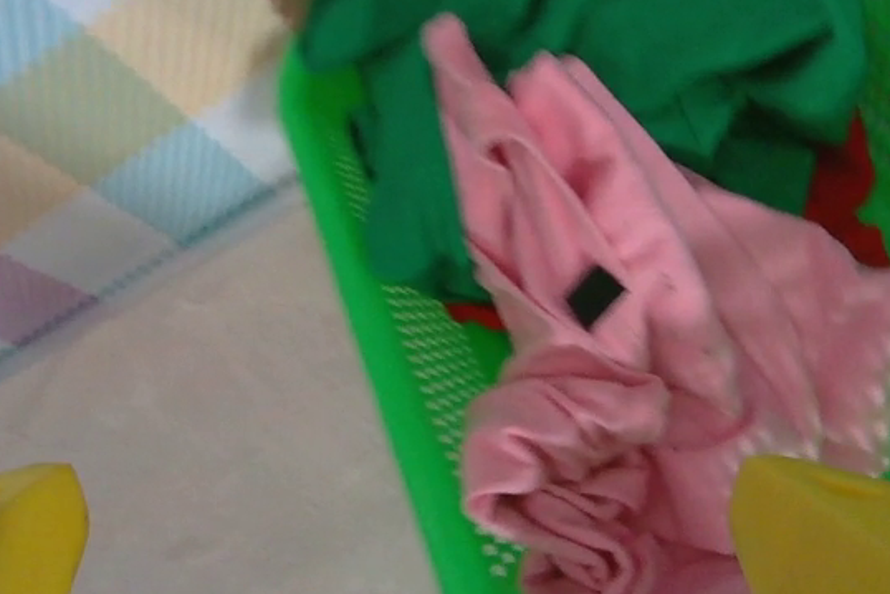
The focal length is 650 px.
1. in this photo, which way does the red shirt at pixel (847,181) have to slide to end up at the pink shirt at pixel (617,379): right or left?
left
2. Tell me whether the tray at pixel (382,330) needs to go down or up in the image to reach the green shirt at pixel (650,15).
up
3. which way from the gripper is the green shirt at pixel (650,15) in the image, left or right?
right
4. Considering only the image's vertical axis, to reach the green shirt at pixel (650,15), which way does the pink shirt at pixel (617,379) need to move?
up
5. Would a person carrying the green shirt at pixel (650,15) over to the tray at pixel (382,330) have to move it toward the right or the left side of the photo?
left
6. If the robot picked up the pink shirt at pixel (617,379), which way would it have to carry it in the image to reach the red shirt at pixel (847,181), down or up?
up
